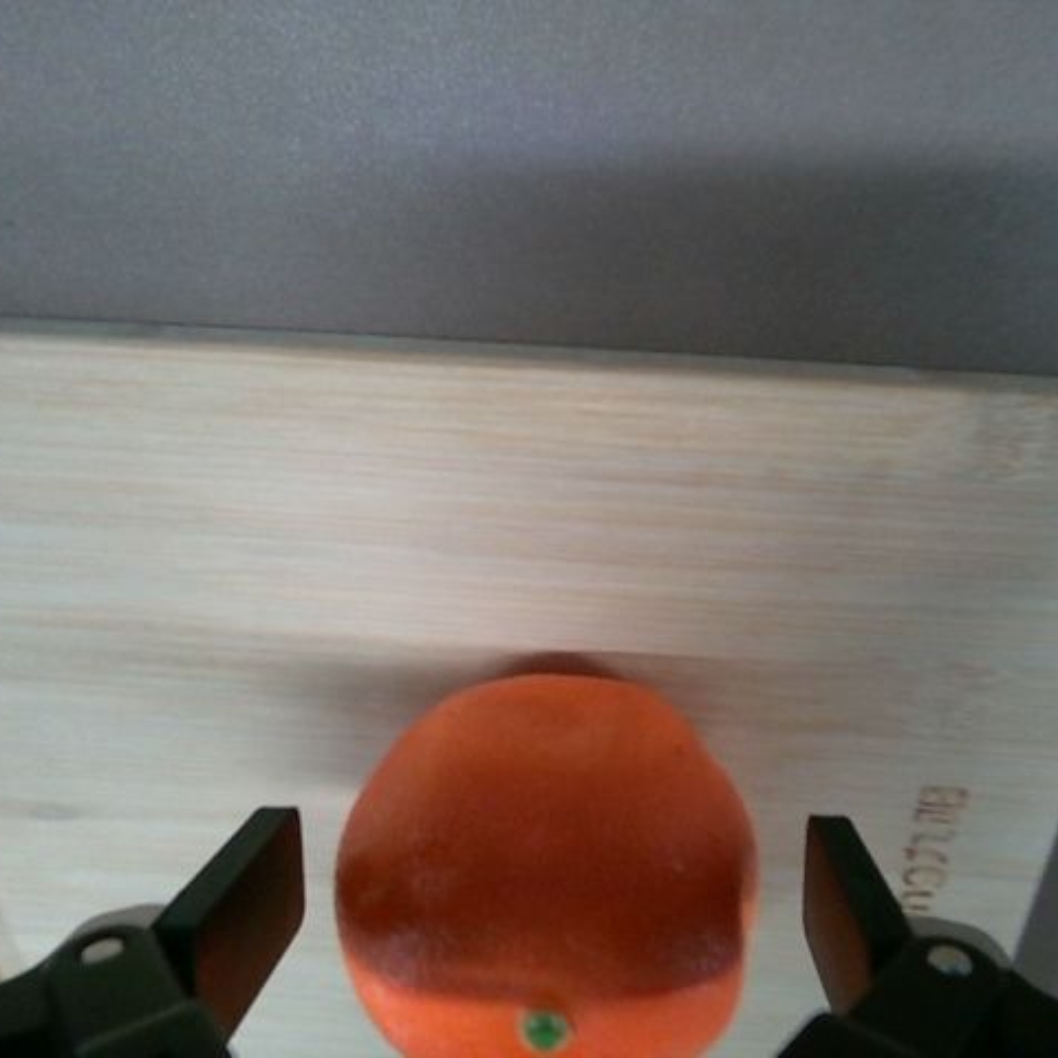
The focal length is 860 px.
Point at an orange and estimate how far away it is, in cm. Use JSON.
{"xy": [545, 858], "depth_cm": 12.7}
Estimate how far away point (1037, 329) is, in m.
0.15
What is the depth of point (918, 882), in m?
0.19
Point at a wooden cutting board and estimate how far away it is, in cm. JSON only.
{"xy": [197, 563], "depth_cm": 16.5}
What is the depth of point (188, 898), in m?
0.12
